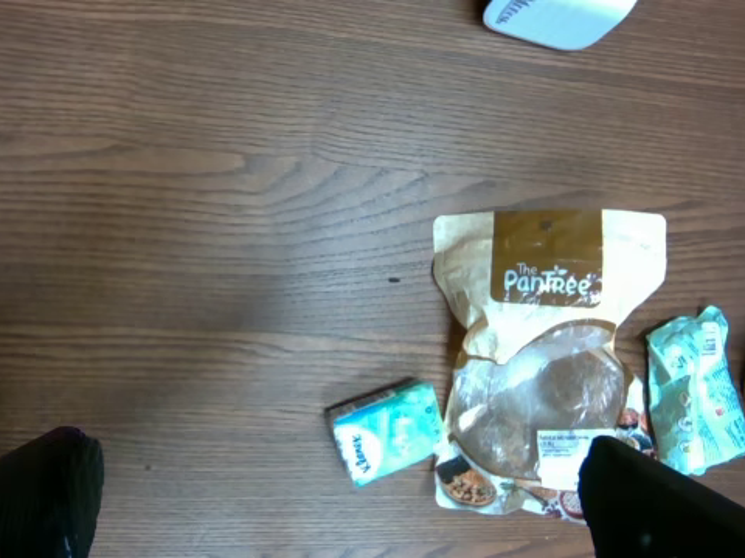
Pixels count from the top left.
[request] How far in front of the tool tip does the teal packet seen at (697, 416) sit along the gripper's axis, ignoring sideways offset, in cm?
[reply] 23.4 centimeters
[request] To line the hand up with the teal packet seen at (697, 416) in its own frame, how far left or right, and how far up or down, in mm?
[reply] 282 millimeters right, then 195 millimeters down
